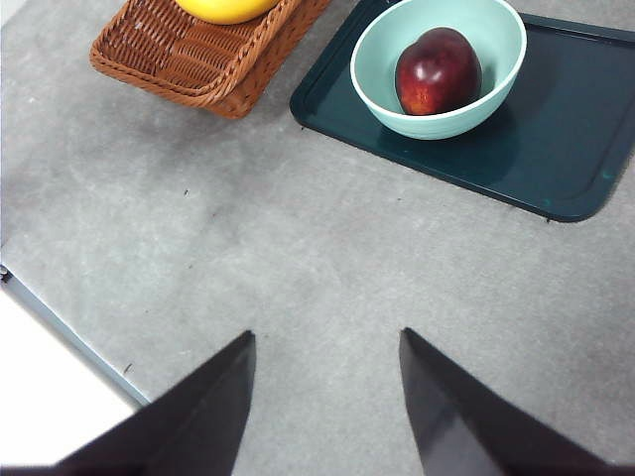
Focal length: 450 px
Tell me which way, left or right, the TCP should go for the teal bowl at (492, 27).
Right, no doubt.
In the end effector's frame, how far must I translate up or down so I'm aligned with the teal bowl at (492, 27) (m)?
The TCP, moving up or down in the gripper frame to center on the teal bowl at (492, 27), needs to go 0.096 m up.
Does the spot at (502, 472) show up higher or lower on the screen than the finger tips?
The spot at (502, 472) is lower in the photo.
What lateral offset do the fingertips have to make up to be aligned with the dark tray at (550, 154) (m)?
Roughly 0.158 m right.
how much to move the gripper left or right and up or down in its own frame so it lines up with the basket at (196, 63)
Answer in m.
To line the gripper up with the basket at (196, 63) in its own frame, it should move 0.134 m left and 0.071 m up.
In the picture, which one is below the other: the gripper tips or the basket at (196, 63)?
The gripper tips appear below the basket at (196, 63) in the picture.
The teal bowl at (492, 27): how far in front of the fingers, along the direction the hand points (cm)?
It's 25.7 cm.
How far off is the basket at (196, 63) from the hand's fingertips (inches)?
The fingertips are 16.8 in from the basket at (196, 63).
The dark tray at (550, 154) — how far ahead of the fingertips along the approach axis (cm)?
21.2 cm or so.
